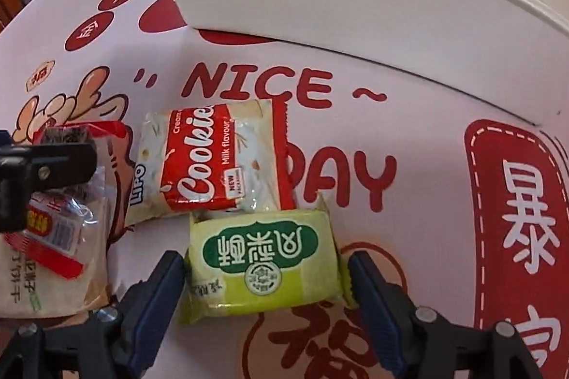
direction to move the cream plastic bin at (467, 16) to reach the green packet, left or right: left
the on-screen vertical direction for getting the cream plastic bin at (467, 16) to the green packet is down
